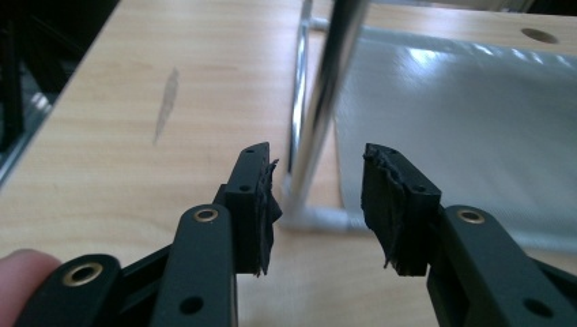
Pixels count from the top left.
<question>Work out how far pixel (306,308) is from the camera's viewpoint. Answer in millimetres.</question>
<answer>132 mm</answer>
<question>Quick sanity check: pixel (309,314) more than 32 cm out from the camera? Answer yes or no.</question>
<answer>No</answer>
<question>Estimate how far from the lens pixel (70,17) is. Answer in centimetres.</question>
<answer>106 cm</answer>
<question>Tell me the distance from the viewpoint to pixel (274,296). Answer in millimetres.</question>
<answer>134 mm</answer>
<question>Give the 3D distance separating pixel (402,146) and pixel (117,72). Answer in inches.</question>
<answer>9 in</answer>
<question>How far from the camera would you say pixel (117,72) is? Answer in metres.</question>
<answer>0.24 m</answer>
